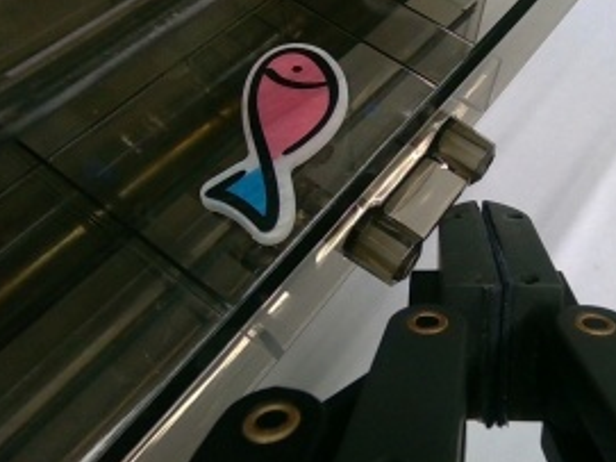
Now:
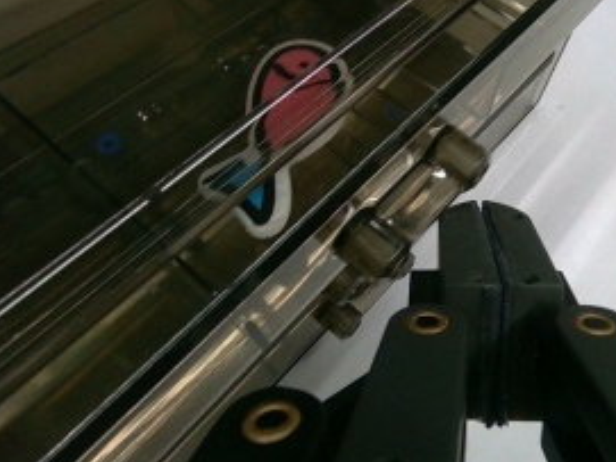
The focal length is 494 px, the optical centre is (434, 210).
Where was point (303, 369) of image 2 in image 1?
hidden
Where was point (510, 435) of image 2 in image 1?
hidden
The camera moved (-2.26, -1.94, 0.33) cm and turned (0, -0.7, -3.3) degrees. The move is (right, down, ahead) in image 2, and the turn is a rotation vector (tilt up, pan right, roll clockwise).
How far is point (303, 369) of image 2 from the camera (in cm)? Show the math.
In image 1: hidden, so can't triangulate
Depth: about 15.8 cm
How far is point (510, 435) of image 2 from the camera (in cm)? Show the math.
In image 1: hidden, so can't triangulate
Depth: about 15.9 cm
